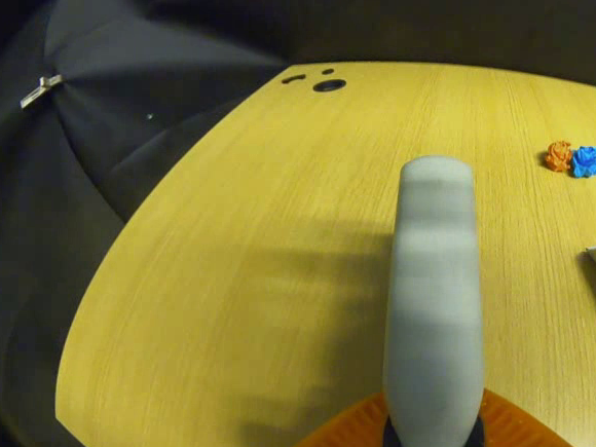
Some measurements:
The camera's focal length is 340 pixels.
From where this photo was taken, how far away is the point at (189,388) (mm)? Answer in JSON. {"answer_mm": 207}
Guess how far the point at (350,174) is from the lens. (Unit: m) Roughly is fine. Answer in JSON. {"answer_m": 0.32}
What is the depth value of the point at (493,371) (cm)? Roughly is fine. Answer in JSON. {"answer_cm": 15}
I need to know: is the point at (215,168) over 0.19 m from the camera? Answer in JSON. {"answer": true}
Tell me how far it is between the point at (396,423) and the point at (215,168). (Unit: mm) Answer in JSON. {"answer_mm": 364}
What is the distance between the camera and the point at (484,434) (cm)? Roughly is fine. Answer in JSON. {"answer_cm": 7}
